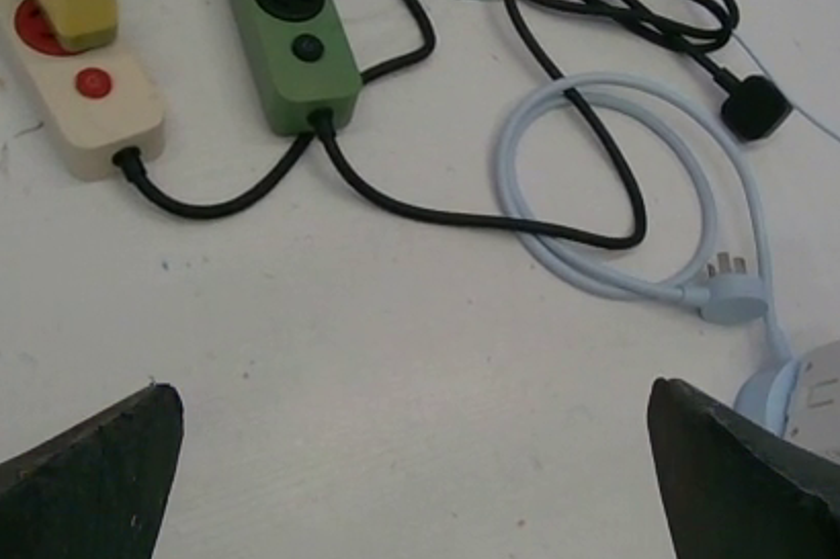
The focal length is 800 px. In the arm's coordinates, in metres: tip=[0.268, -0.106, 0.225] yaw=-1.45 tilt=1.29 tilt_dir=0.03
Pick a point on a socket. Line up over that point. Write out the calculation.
Socket: at (771, 394)
Spot straight below the gripper: (273, 522)
Error right in the picture ≈ 0.257 m
Error up in the picture ≈ 0.073 m
Picture right, in the arm's axes = (cos(yaw), sin(yaw)) = (cos(-1.45), sin(-1.45)) = (0.121, -0.993)
Picture up, in the arm's axes = (-sin(yaw), cos(yaw)) = (0.993, 0.121)
Move = error right × picture right + error up × picture up = 0.257 × (0.121, -0.993) + 0.073 × (0.993, 0.121) = (0.104, -0.246) m
New position = tip + move = (0.268, -0.106) + (0.104, -0.246) = (0.372, -0.352) m
Distance to move = √(0.104² + (-0.246)²) = 0.267 m
Lined up before the move (within 0.02 m)? 0.267 ≥ 0.02, so no
